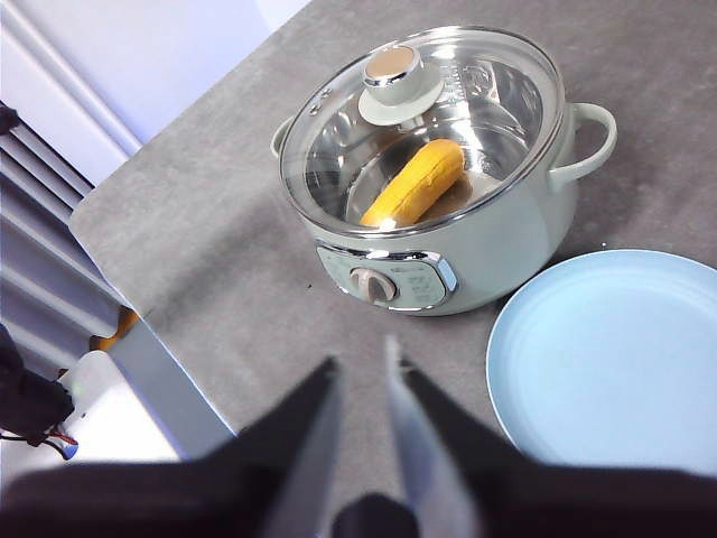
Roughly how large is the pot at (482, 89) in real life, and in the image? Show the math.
True span: about 24.6 cm
Opposite edges: (330, 275), (551, 60)
Span in pixels = sqrt((551 - 330)^2 + (275 - 60)^2) = 308 px
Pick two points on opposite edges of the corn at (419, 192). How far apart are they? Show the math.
True span: about 4.2 cm
Opposite edges: (399, 173), (432, 205)
Span in pixels = sqrt((432 - 399)^2 + (205 - 173)^2) = 46 px
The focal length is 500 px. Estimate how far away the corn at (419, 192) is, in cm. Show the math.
Distance from the camera = focal length * true span / span in pixels = 500 * 4.2 / 46 = 45.7 cm
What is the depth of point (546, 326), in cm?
41.7
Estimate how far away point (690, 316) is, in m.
0.383
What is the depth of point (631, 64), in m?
0.565
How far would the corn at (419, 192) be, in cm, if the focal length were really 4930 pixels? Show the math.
Distance from the camera = focal length * true span / span in pixels = 4930 * 4.2 / 46 = 450.1 cm
